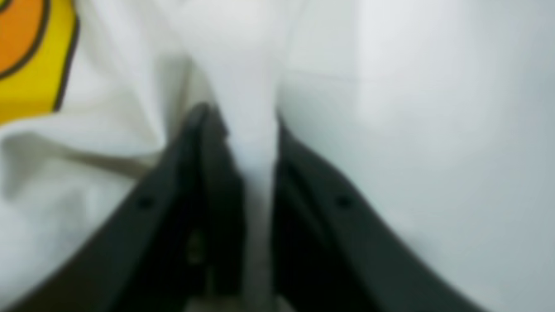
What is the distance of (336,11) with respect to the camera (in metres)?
0.120

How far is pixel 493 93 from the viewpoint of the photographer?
125 millimetres

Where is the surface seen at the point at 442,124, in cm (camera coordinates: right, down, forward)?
(4.4, -0.8, 12.6)

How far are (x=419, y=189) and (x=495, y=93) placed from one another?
0.032m

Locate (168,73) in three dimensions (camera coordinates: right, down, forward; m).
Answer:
(-0.029, -0.022, 0.120)

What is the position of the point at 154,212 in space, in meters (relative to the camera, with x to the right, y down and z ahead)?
(-0.022, 0.010, 0.079)

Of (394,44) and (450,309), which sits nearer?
(450,309)

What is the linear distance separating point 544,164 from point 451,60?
38 millimetres

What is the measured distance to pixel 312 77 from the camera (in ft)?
0.401

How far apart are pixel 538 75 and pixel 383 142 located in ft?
0.141

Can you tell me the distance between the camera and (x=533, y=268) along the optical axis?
5.18 inches

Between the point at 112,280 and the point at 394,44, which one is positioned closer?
the point at 112,280

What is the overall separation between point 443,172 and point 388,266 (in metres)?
0.067

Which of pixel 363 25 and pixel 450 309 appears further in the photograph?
pixel 363 25

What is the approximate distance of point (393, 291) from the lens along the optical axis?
0.211ft

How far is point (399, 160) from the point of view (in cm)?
12.8

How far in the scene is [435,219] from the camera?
131mm

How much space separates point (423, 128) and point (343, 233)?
61mm

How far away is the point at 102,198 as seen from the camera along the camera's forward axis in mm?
122

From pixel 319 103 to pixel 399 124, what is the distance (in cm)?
2.2

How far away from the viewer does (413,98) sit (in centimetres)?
12.5
